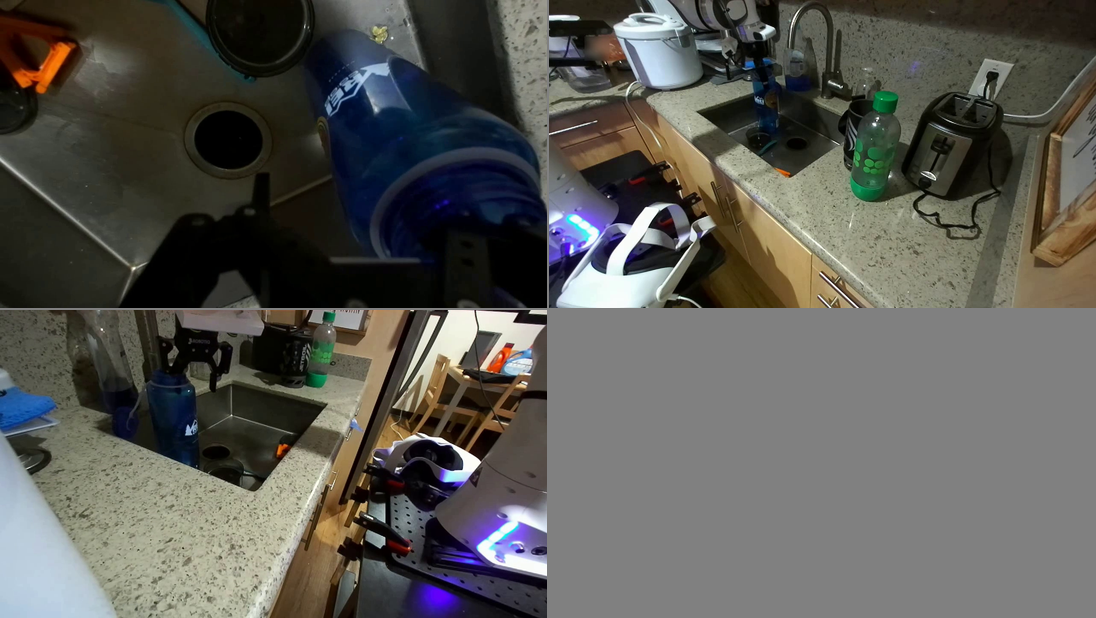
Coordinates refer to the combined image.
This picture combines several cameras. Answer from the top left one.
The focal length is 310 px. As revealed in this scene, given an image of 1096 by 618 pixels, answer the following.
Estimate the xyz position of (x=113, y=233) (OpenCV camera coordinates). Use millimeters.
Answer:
(-248, 121, 481)

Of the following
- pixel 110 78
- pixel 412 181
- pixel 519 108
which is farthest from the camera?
pixel 110 78

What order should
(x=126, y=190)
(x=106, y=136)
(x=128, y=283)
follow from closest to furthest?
(x=106, y=136) < (x=126, y=190) < (x=128, y=283)

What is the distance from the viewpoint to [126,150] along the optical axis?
416 mm

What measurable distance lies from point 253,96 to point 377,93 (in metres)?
0.229

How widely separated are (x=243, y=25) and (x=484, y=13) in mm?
217

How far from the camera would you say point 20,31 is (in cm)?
32.1

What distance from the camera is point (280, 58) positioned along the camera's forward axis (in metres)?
0.349

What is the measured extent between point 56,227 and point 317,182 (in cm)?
36.8

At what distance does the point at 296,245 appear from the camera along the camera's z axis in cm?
9.4

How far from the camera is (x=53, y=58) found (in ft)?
1.095

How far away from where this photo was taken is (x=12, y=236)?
379 mm

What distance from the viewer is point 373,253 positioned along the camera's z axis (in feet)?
0.483

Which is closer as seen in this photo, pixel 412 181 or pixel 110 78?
pixel 412 181

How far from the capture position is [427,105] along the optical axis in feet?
0.507

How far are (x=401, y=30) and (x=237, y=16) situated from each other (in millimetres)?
183

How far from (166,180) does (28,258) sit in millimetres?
183

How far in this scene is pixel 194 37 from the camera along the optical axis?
0.350 meters

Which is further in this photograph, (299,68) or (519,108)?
(299,68)

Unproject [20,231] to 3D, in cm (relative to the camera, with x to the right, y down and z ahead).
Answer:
(-31.7, 9.6, 39.0)

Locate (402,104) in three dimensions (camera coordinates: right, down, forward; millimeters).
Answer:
(65, -26, 162)

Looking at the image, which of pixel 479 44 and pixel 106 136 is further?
pixel 106 136

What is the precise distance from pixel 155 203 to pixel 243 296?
0.193 m
